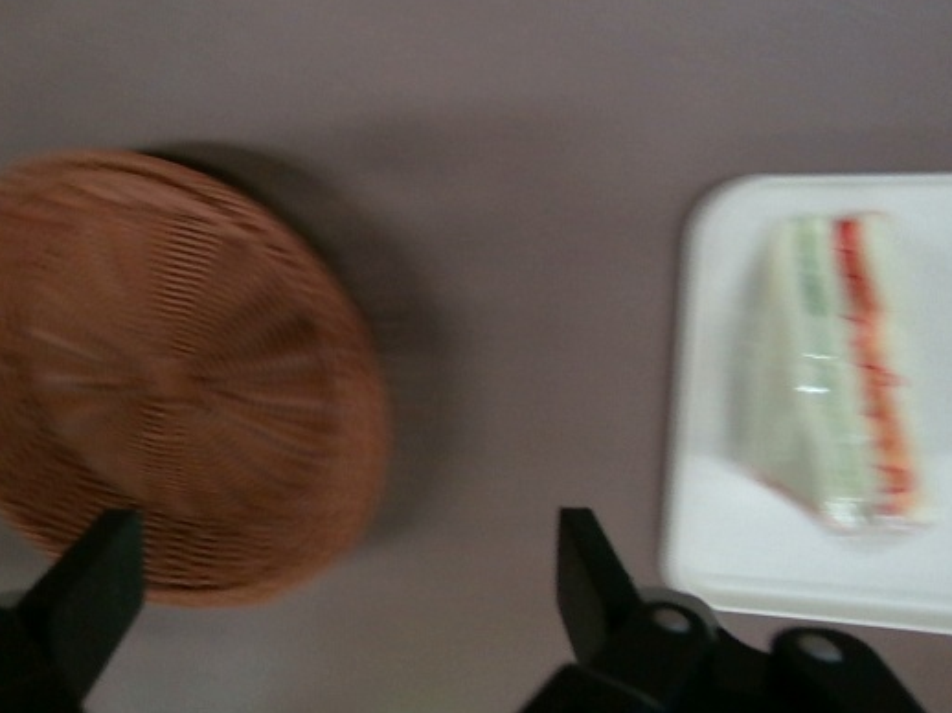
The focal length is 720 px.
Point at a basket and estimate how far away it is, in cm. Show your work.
Position in the image: (149, 373)
Endpoints: (10, 168), (296, 583)
Size in pixels = √((296 - 10)² + (583 - 168)²) = 504 px
Actual size ≈ 28.9 cm
Depth = focal length · actual size / size in pixels = 720 · 28.9 / 504 = 41.3 cm
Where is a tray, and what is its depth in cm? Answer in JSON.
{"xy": [708, 386], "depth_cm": 39.3}
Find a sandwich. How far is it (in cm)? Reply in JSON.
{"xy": [840, 370], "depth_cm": 35.6}
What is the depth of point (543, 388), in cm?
41.5
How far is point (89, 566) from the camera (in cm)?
12.1
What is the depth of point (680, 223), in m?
0.369
